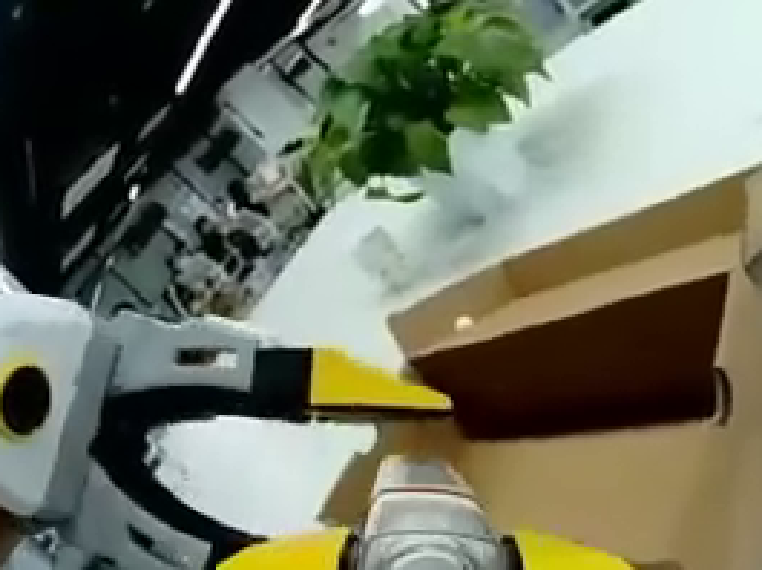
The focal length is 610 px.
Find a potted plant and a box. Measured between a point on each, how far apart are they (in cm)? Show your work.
Potted plant: at (447, 70), depth ≈ 76.4 cm
Box: at (613, 361), depth ≈ 36.5 cm
Gap in the image plane ≈ 31.5 cm
Depth gap = 76.4 - 36.5 = 39.9 cm
Distance = √(gap in the image plane² + depth gap²) = √(31.5² + 39.9²) = 50.8 cm
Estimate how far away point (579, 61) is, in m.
1.097
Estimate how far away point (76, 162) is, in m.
5.070
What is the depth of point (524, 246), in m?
0.707
